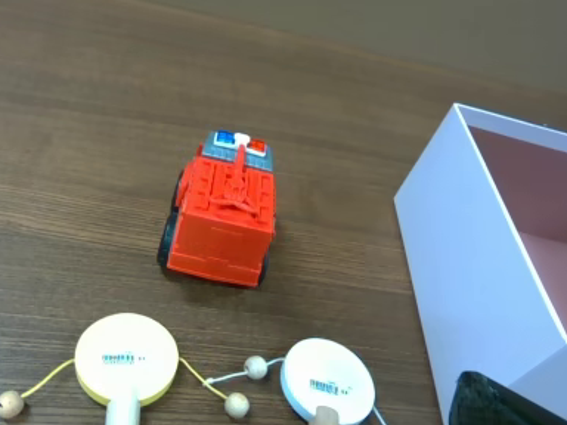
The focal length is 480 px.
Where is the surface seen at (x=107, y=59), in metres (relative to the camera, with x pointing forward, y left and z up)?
(0.426, 0.162, 0.140)

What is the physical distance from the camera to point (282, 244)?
0.33m

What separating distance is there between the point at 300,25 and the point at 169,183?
0.34 meters

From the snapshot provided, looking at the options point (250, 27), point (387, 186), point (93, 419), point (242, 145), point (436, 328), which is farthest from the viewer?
point (250, 27)

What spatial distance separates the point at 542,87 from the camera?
0.67m

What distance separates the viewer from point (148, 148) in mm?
355

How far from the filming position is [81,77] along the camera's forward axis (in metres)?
0.40

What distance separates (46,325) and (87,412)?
0.05 metres

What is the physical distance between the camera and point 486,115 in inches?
13.75

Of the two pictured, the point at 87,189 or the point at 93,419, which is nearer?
the point at 93,419

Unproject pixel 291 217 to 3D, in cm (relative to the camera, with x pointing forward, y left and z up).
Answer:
(34.9, -0.5, -0.4)

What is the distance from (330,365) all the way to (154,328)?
0.10 m

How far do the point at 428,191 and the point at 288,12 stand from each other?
1.079 ft

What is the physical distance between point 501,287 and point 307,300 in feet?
0.35

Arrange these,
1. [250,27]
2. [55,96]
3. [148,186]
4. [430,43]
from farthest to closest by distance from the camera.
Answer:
1. [430,43]
2. [250,27]
3. [55,96]
4. [148,186]

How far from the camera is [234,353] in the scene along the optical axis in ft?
0.84

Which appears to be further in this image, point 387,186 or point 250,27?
point 250,27

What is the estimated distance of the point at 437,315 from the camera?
30.0cm

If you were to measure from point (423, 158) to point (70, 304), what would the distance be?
0.26m

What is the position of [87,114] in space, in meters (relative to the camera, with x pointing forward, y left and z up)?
(0.362, 0.154, 0.077)

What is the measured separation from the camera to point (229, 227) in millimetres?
233

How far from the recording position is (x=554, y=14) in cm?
60.7

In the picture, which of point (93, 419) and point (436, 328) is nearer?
point (93, 419)
